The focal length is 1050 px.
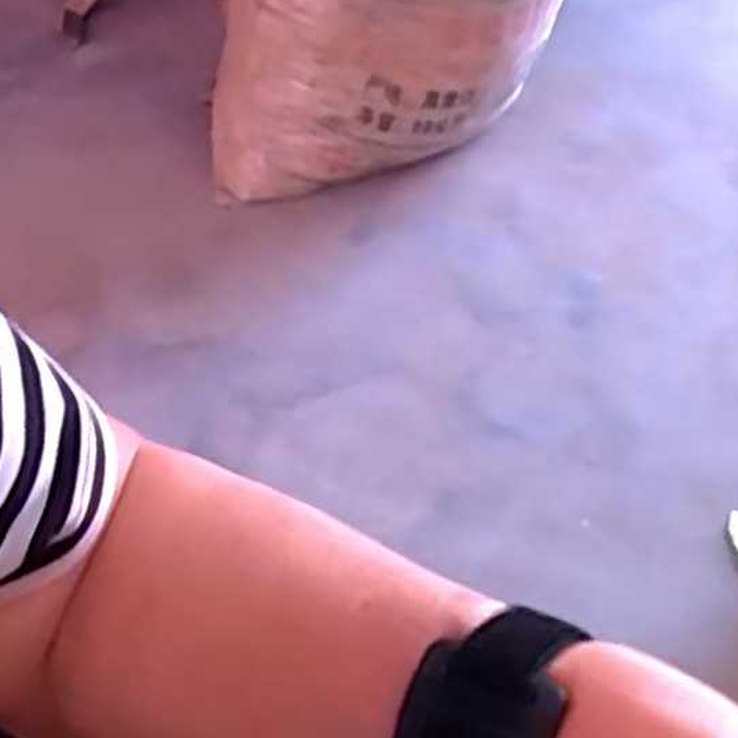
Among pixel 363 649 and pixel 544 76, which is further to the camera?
pixel 544 76

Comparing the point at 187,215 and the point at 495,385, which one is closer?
the point at 495,385

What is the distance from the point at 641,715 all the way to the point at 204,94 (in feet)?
4.086

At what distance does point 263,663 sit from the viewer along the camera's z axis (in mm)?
274

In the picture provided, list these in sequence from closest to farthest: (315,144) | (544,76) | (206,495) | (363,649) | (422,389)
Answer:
(363,649) < (206,495) < (422,389) < (315,144) < (544,76)

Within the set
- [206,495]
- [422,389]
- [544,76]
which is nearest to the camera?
[206,495]

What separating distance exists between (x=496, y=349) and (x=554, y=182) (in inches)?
11.43

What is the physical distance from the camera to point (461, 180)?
4.218ft

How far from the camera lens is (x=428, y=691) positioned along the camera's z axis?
0.825ft

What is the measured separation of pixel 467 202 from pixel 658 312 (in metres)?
0.266

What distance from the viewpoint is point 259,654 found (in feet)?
0.901

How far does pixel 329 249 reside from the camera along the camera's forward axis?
1153 millimetres

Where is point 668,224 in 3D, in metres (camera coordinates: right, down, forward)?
(0.344, -0.167, 1.216)

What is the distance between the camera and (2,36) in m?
1.493

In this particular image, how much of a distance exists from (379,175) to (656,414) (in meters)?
0.435

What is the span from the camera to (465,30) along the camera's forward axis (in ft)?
3.555

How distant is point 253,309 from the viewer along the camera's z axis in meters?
1.108

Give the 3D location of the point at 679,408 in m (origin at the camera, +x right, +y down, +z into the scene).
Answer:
(0.304, 0.038, 1.053)

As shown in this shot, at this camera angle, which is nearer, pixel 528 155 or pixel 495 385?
pixel 495 385

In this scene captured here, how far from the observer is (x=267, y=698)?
0.276 metres

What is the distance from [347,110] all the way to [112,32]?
1.696ft

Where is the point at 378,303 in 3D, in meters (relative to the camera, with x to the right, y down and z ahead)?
(0.010, -0.070, 1.110)

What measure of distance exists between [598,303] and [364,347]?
0.837 feet
